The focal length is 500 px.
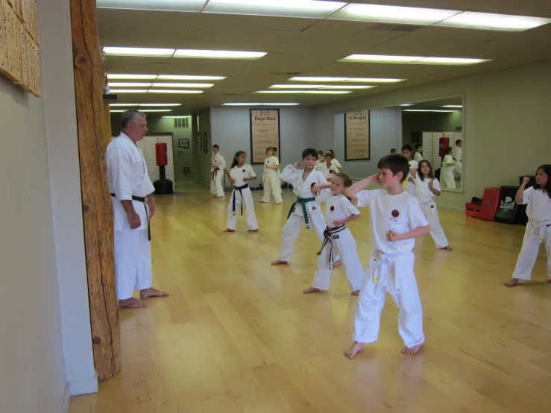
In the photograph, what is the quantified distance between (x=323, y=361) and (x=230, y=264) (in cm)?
292

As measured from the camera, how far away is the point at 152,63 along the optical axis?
7.61 m

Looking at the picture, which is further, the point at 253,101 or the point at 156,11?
the point at 253,101

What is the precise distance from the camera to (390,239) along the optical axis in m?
3.09

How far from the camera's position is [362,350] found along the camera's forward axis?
135 inches

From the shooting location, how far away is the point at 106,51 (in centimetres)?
658

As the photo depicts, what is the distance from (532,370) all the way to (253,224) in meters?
5.64

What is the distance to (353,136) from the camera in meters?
15.5

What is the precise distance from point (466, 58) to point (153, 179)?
36.7 ft

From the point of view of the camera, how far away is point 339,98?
14547 millimetres

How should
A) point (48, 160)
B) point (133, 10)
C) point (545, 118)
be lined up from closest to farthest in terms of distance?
1. point (48, 160)
2. point (133, 10)
3. point (545, 118)

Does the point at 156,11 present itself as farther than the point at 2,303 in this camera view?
Yes

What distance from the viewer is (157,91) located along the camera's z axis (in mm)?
11875

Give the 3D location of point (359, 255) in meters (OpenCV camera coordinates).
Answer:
(1.07, 0.62, 6.34)

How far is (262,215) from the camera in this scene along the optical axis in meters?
10.3

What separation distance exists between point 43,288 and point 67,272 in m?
0.67

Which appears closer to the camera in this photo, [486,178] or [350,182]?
[350,182]

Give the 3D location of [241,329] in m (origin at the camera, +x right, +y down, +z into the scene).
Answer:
(-0.26, 0.96, 3.89)

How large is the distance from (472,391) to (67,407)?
227cm

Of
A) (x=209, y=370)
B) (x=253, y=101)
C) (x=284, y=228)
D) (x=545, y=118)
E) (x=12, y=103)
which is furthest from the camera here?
(x=253, y=101)

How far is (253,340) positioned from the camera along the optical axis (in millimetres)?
3656

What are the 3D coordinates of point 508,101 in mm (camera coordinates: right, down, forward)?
(4299, -1936, 9164)

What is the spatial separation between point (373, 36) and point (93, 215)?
4.28 metres
